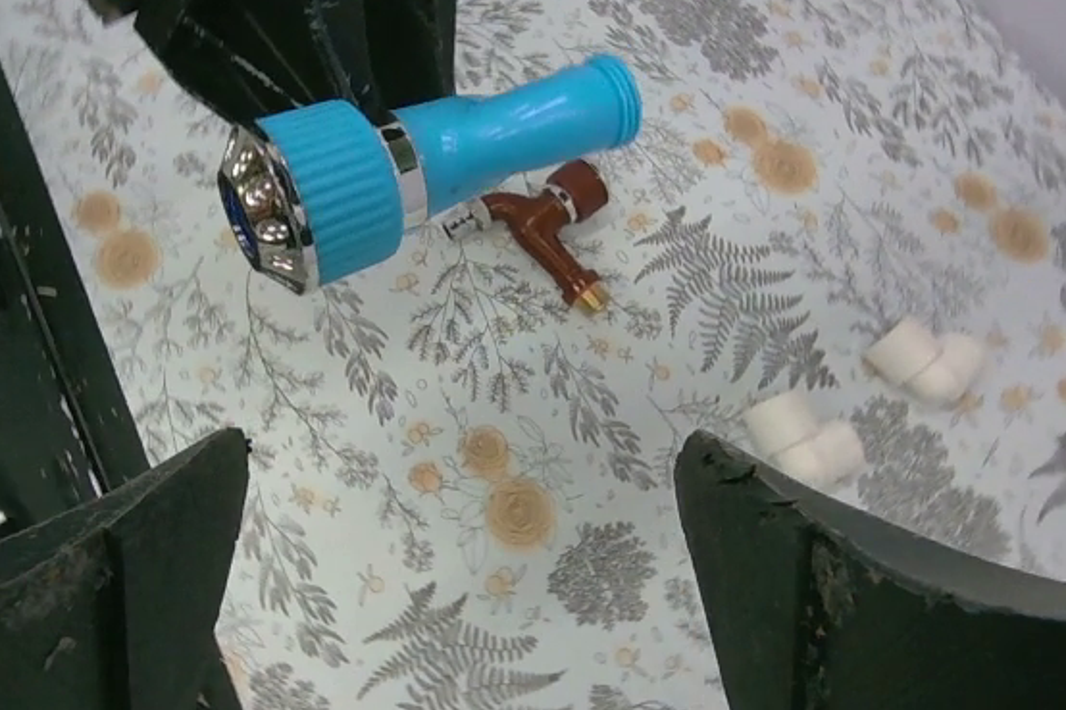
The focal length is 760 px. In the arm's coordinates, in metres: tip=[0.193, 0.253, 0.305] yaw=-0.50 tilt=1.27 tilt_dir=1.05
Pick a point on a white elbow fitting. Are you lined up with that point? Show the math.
White elbow fitting: pixel (809, 451)
Spot straight below the gripper: (425, 586)
Gap right in the picture ≈ 0.218 m
Gap up in the picture ≈ 0.069 m
Picture right, in the arm's axes = (cos(yaw), sin(yaw)) = (cos(-0.50), sin(-0.50)) = (0.878, -0.479)
Picture up, in the arm's axes = (-sin(yaw), cos(yaw)) = (0.479, 0.878)
Move = gap right × picture right + gap up × picture up = 0.218 × (0.878, -0.479) + 0.069 × (0.479, 0.878) = (0.224, -0.044) m
Target = tip + move = (0.193, 0.253) + (0.224, -0.044) = (0.417, 0.209) m
Distance to move = √(0.224² + (-0.044)²) = 0.228 m
Lined up (within 0.02 m)? 0.228 ≥ 0.02, so no
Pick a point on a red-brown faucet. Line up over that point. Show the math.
Red-brown faucet: pixel (574, 193)
Spot straight below the gripper: (425, 586)
Gap right in the picture ≈ 0.091 m
Gap up in the picture ≈ 0.236 m
Picture right, in the arm's axes = (cos(yaw), sin(yaw)) = (cos(-0.50), sin(-0.50)) = (0.878, -0.479)
Picture up, in the arm's axes = (-sin(yaw), cos(yaw)) = (0.479, 0.878)
Move = gap right × picture right + gap up × picture up = 0.091 × (0.878, -0.479) + 0.236 × (0.479, 0.878) = (0.193, 0.164) m
Target = tip + move = (0.193, 0.253) + (0.193, 0.164) = (0.386, 0.417) m
Distance to move = √(0.193² + 0.164²) = 0.253 m
Lined up before moving (within 0.02 m)? 0.253 ≥ 0.02, so no
